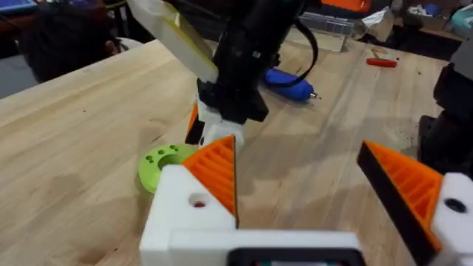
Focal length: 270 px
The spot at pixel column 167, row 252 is 20.7 cm above the table.
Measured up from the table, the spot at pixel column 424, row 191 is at 19.7 cm.
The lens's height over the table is 28.9 cm.
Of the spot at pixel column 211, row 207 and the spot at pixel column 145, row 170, the spot at pixel column 211, row 207 is higher.
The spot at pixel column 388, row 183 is 19.2 cm above the table.
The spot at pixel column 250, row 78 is 16.5 cm above the table.
